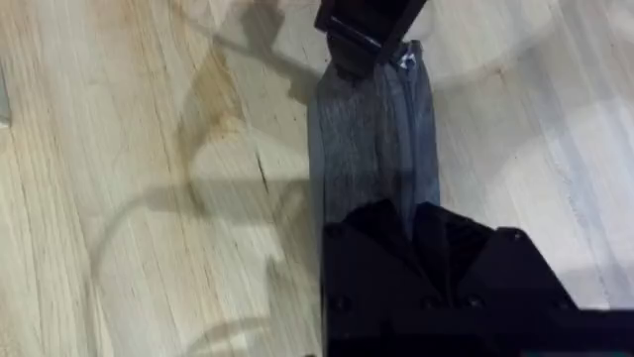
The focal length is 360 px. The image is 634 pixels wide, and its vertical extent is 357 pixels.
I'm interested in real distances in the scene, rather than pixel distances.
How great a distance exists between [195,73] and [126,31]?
2.51 inches

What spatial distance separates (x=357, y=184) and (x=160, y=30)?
201mm

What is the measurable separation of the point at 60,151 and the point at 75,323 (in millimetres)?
126

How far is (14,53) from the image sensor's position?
0.27 m

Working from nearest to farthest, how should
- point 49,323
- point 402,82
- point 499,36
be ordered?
point 402,82 < point 49,323 < point 499,36

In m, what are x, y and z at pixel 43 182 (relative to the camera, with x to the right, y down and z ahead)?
(-0.199, 0.000, 0.265)

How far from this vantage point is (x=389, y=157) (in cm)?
20.6

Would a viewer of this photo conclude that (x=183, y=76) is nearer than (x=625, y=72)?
Yes

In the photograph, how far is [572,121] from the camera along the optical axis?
0.30m

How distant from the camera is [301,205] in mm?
275

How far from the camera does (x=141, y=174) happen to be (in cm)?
27.0

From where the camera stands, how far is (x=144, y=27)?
0.28 m

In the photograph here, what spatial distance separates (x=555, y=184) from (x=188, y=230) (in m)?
0.29

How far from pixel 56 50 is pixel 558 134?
40.1 cm

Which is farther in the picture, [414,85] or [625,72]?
[625,72]

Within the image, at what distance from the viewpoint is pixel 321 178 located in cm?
24.9

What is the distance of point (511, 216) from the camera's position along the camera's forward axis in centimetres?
28.4

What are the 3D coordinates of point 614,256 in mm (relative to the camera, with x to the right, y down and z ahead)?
(238, 59, 286)

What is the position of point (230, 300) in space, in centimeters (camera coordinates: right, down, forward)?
(-6.1, 8.7, 26.4)

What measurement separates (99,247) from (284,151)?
0.500 ft

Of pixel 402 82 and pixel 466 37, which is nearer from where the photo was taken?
pixel 402 82

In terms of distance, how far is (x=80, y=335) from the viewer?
256 millimetres

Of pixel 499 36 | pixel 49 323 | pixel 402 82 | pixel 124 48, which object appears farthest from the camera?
pixel 499 36
